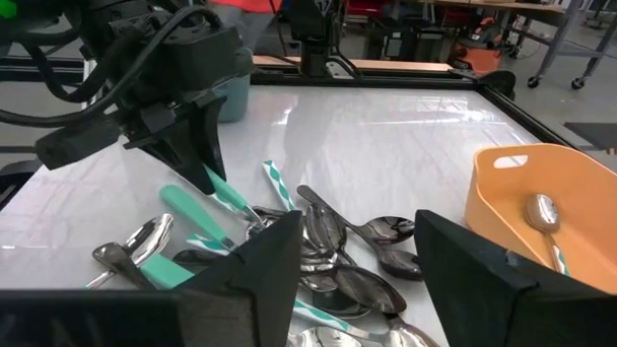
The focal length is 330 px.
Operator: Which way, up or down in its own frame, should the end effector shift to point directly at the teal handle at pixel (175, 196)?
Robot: down
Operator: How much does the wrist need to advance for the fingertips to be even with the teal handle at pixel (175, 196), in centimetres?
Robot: about 20.9 cm
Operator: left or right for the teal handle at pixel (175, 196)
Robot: left
